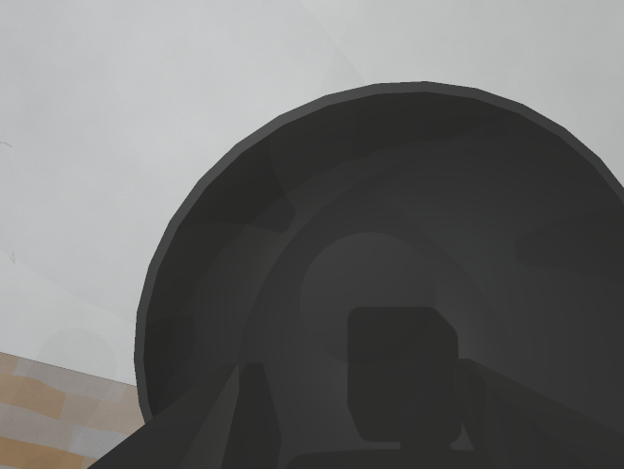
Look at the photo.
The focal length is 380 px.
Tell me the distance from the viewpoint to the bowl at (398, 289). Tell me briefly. From where the picture was taken, the bowl at (398, 289) is about 19.5 centimetres away.
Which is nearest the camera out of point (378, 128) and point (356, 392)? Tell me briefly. Out of point (378, 128) and point (356, 392), closest to the camera is point (378, 128).
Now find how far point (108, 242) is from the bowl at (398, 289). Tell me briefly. The segment joining the bowl at (398, 289) and point (108, 242) has a length of 14.7 centimetres.
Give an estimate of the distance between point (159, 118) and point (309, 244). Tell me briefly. Point (159, 118) and point (309, 244) sit about 9.4 centimetres from each other.
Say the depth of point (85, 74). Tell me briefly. Point (85, 74) lies at roughly 18.3 centimetres from the camera.
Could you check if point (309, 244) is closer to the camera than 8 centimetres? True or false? False
